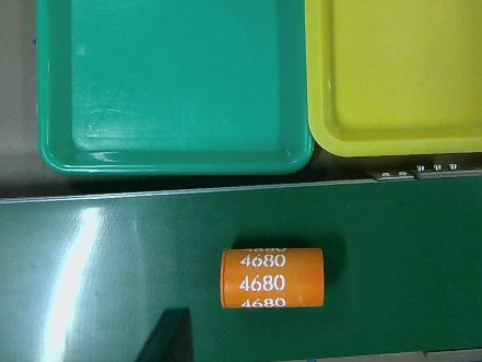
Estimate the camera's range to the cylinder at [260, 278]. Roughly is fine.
Estimated at 41cm.
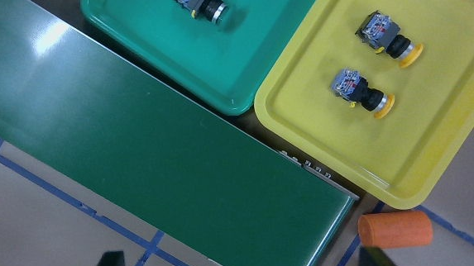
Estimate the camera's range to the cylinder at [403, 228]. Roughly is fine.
Estimated at 50cm.
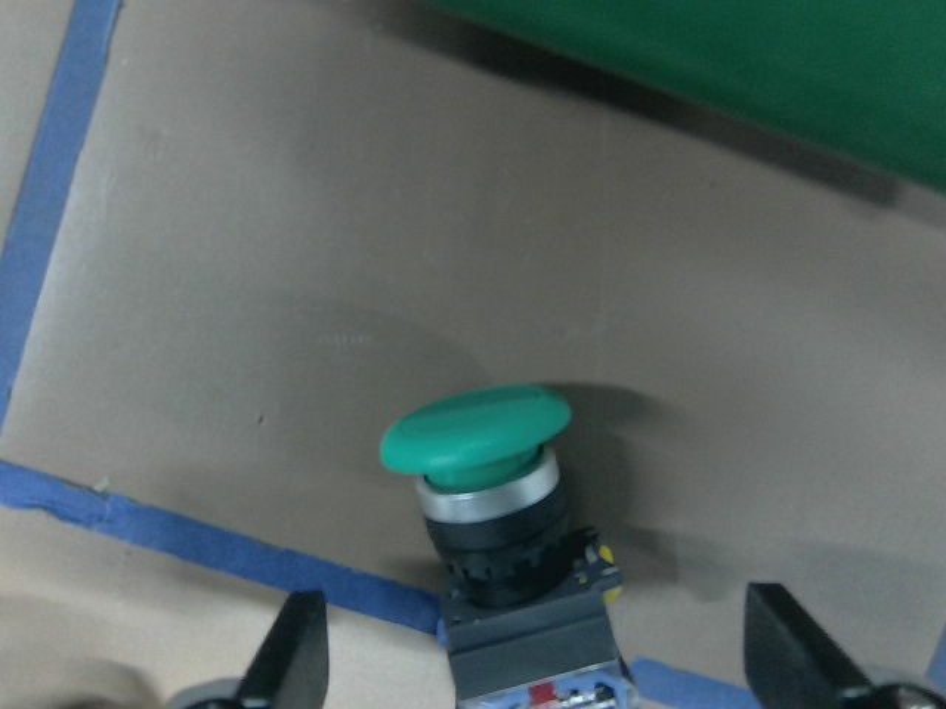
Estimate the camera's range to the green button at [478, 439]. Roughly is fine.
Estimated at 13cm.
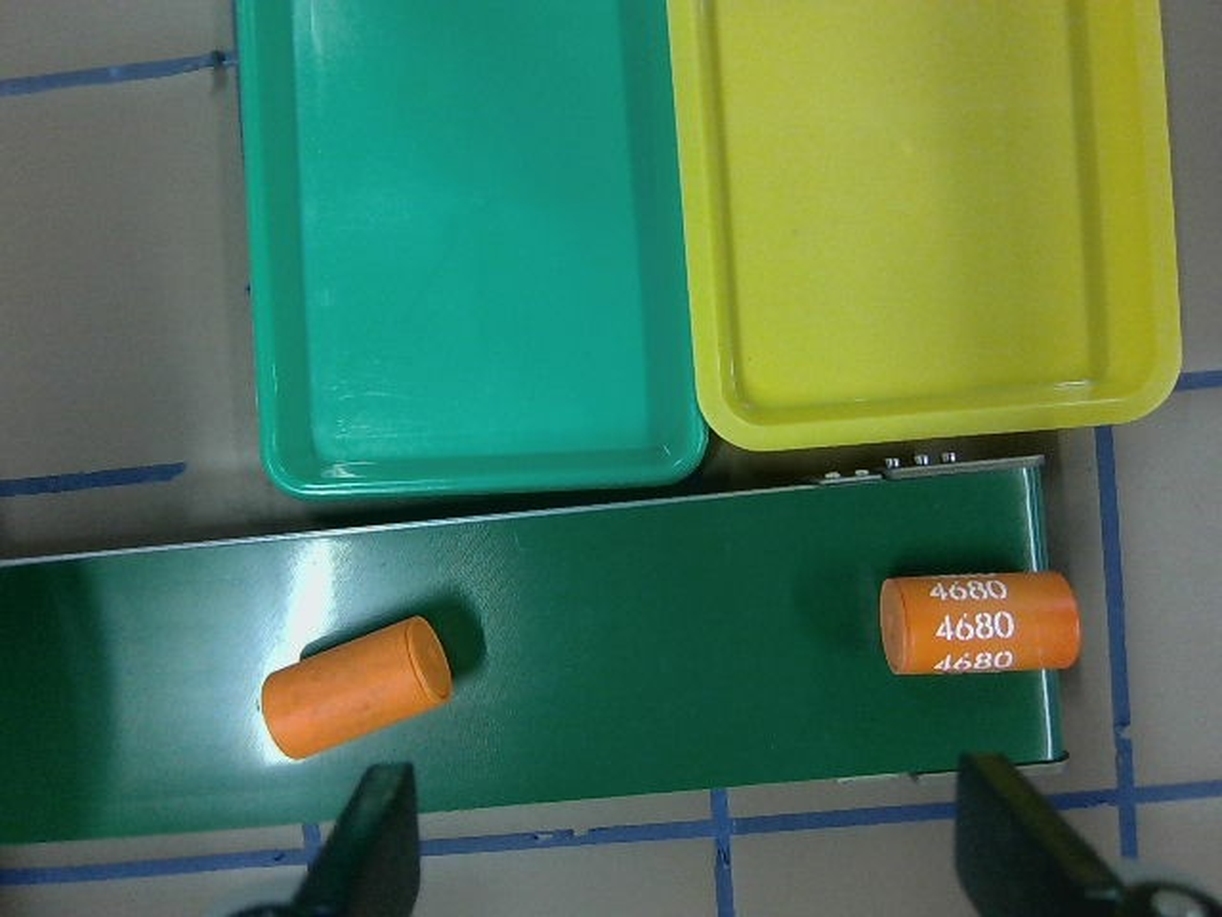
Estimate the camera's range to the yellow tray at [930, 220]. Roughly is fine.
Estimated at 51cm.
